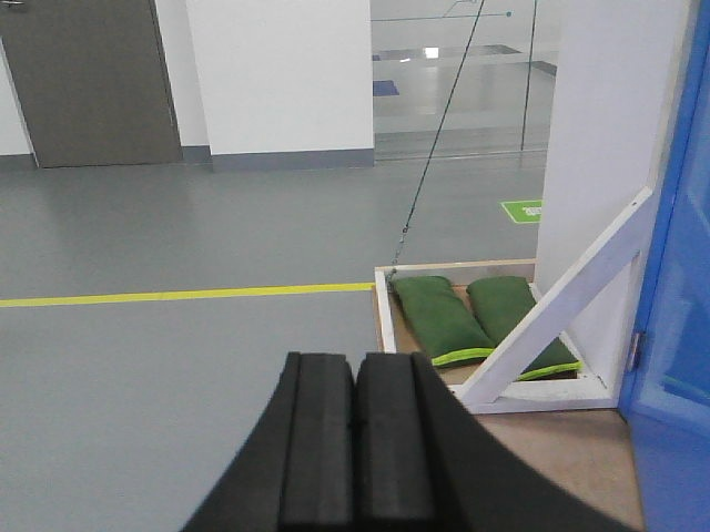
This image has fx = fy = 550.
Input: Compute the norm of the vector from the spot at (635, 350) to the point at (356, 193). (in m)
Output: 1.91 m
Input: Given the spot at (635, 350) and the point at (300, 253), return the one closer to the camera.
Output: the spot at (635, 350)
Input: How far away from the viewer does the point at (189, 394) sit in m?
Output: 1.53 m
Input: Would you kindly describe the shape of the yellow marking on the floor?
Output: It is a long, straight, narrow stripe.
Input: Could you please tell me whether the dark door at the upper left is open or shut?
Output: The dark door at the upper left is shut.
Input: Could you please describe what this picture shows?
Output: Dark gripper fingers point into an indoor space with a grey floor, where two green bags rest in a white-framed base beside a blue panel.
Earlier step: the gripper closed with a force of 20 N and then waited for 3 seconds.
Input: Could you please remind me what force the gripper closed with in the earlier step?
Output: 20 N
